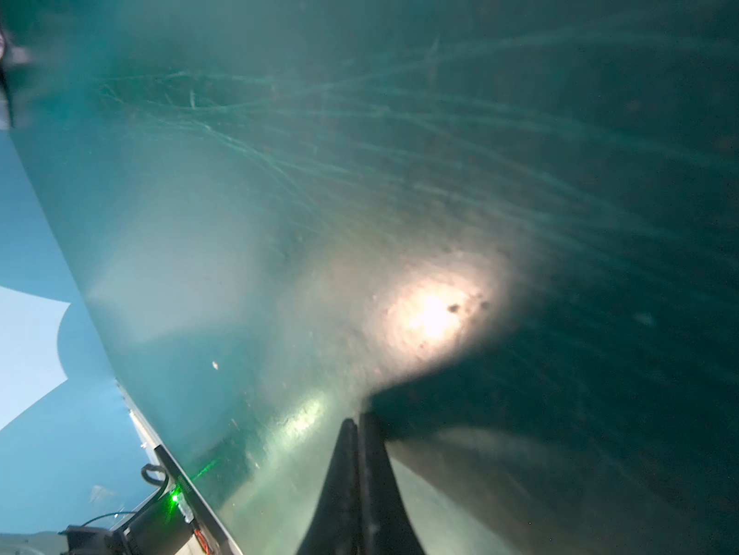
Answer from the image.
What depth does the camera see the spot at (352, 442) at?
83 millimetres
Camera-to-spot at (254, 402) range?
147 millimetres
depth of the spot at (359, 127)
60 millimetres
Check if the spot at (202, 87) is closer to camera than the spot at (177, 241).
yep
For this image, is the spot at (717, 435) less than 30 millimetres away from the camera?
nope
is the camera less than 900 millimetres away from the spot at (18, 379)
yep
